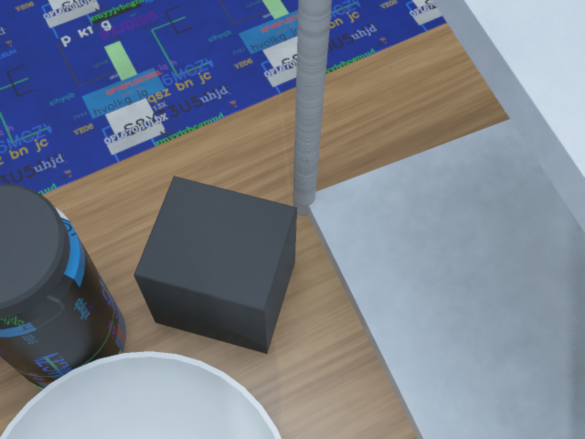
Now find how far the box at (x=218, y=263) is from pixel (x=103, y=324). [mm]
roughly 73 mm
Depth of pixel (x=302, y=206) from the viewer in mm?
roughly 519 mm
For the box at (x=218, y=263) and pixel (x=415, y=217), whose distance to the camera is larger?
pixel (x=415, y=217)
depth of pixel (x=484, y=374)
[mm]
roughly 469 mm
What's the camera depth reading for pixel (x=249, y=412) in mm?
roughly 433 mm
